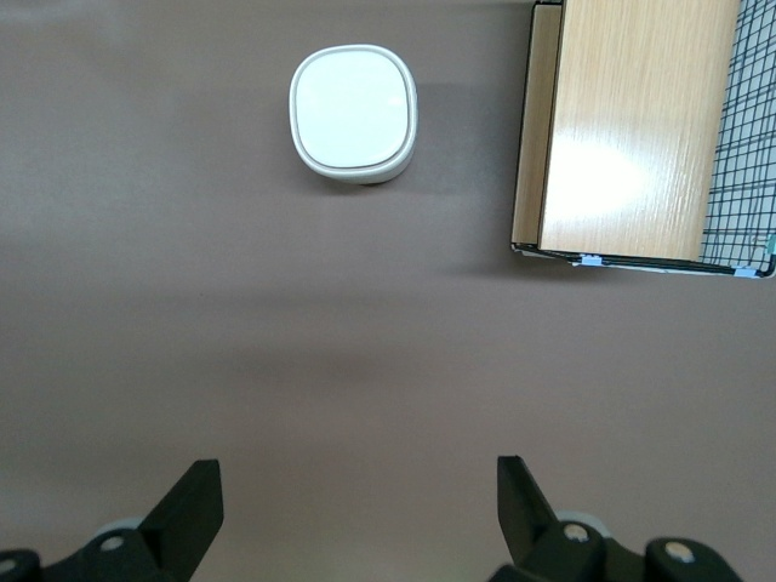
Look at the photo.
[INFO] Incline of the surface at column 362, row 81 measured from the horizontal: 2 deg
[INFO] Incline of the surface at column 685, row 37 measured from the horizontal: 1 deg
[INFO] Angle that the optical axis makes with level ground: 82 deg
